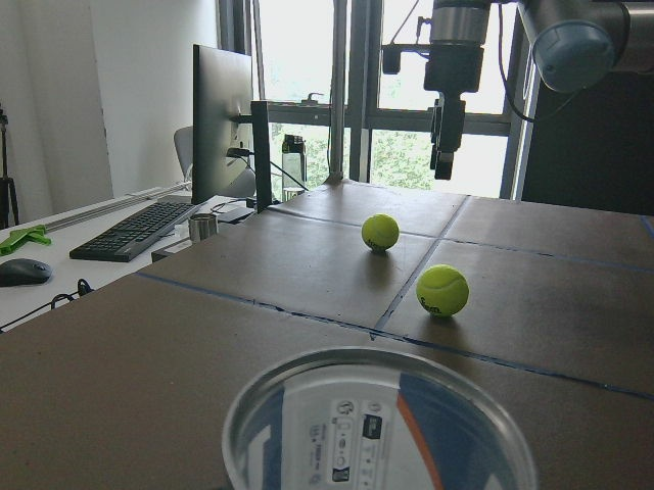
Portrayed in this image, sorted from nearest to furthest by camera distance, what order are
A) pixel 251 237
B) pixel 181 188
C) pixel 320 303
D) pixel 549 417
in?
pixel 549 417 → pixel 320 303 → pixel 251 237 → pixel 181 188

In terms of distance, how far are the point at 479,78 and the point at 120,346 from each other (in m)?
0.54

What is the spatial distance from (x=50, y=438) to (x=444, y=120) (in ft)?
1.77

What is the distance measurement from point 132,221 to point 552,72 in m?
1.07

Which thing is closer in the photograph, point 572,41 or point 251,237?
point 572,41

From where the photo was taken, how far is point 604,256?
2.827 feet

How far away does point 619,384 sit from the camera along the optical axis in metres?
0.50

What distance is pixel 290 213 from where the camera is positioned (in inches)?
42.44

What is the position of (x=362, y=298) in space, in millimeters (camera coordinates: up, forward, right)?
(-73, 679, 50)

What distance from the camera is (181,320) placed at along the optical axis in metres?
0.61

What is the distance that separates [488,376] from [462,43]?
393mm

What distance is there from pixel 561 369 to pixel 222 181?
862 mm

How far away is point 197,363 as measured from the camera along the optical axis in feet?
1.70

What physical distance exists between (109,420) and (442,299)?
1.294ft

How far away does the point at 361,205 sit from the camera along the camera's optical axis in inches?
45.57

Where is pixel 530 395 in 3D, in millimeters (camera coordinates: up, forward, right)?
(-149, 477, 204)

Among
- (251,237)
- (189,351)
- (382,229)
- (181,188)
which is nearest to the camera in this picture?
(189,351)

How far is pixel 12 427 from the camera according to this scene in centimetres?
41.8

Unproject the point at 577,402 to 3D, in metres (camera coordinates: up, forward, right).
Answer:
(-0.153, 0.468, 0.247)

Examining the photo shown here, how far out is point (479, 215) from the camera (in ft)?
3.61

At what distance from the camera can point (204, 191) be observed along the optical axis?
1.03 meters

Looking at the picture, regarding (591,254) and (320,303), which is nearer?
(320,303)
